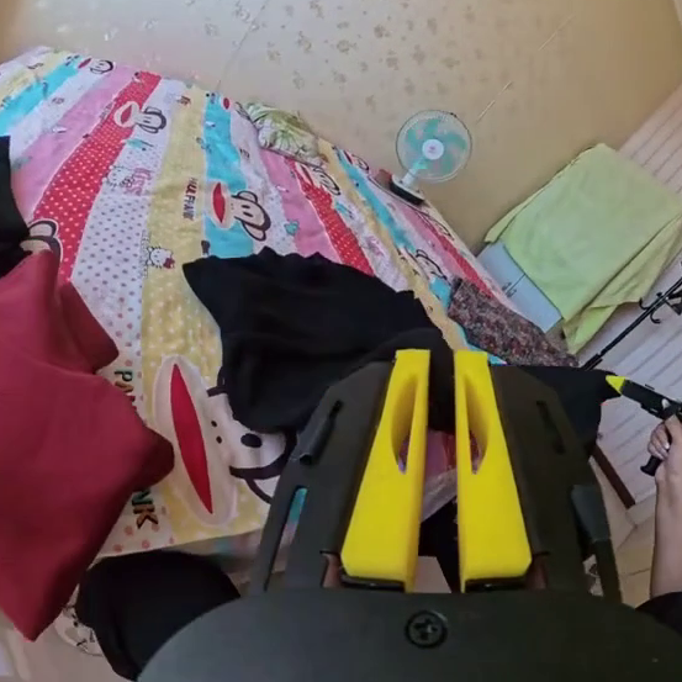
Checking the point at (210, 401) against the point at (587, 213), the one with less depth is the point at (210, 401).
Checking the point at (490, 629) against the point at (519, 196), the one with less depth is the point at (490, 629).
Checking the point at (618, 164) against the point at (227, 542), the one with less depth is the point at (227, 542).
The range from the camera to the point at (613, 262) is 1.70 m.
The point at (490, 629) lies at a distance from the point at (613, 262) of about 2.43 m.
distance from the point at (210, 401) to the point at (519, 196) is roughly 2.58 m
